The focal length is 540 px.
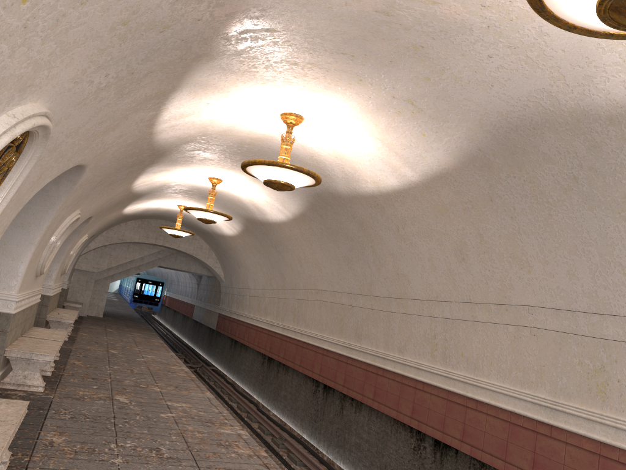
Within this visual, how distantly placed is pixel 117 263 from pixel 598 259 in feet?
59.6

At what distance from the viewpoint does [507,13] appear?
12.6 feet

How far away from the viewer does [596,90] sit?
410cm

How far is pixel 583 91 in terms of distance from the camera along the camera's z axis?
4.18 m

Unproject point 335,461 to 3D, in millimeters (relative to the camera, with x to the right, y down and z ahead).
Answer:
(426, 4201, 10082)

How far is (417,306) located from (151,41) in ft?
19.0

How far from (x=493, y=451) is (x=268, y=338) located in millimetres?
9324

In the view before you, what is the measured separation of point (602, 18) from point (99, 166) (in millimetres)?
6054

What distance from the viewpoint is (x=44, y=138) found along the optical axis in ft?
11.7

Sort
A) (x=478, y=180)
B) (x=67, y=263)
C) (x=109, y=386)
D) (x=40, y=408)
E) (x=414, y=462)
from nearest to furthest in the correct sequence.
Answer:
(x=478, y=180), (x=40, y=408), (x=414, y=462), (x=109, y=386), (x=67, y=263)

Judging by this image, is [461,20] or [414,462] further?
[414,462]

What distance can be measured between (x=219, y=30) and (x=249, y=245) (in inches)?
464

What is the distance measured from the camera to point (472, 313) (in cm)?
700

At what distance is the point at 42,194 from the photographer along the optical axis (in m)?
6.88

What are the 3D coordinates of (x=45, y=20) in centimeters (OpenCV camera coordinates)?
(-121, -97, 245)

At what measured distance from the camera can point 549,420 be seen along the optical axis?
5669 millimetres

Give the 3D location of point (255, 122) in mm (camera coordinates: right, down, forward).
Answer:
(-762, -1479, 7149)

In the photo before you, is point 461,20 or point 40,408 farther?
point 40,408

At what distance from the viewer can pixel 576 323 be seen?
5483 millimetres

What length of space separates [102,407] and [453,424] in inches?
180

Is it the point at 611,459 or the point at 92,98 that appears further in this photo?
the point at 611,459

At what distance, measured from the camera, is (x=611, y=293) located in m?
5.05

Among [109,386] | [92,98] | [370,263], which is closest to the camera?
[92,98]
